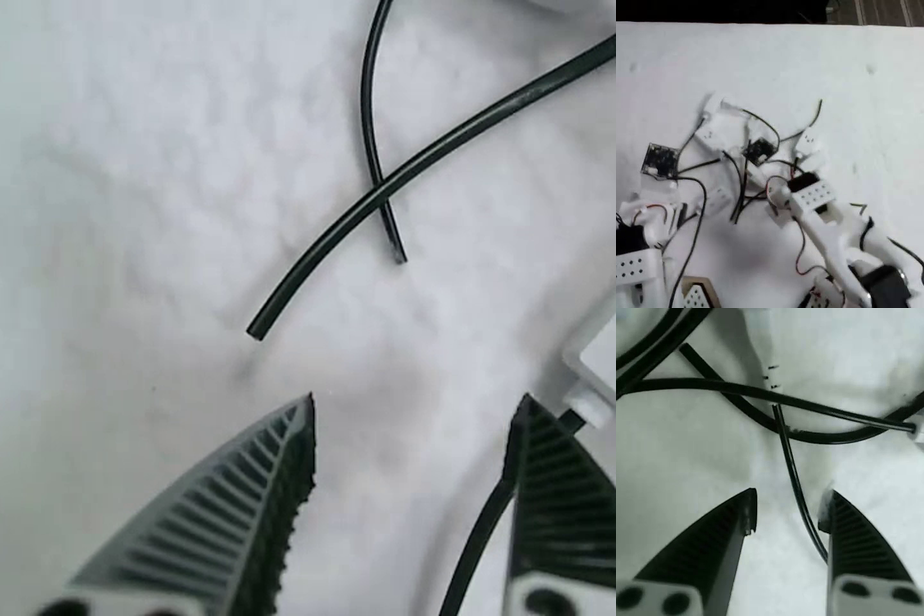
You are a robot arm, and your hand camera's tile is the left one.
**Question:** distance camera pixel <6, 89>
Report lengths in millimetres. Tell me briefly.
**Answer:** Pixel <6, 89> has a depth from the camera of 201 millimetres.

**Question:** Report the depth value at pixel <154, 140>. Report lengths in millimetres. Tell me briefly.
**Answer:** Pixel <154, 140> sits 184 millimetres from the camera.

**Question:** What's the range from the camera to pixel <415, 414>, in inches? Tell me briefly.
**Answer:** From the viewpoint of this photo, pixel <415, 414> is 6.2 inches away.

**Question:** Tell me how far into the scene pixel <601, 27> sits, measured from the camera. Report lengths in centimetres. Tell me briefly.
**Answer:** Pixel <601, 27> lies at roughly 14.9 centimetres from the camera.

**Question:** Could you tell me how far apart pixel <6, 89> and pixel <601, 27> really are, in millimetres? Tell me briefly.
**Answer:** Going straight from pixel <6, 89> to pixel <601, 27> covers 185 millimetres.

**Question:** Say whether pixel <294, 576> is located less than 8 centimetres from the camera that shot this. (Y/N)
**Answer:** N

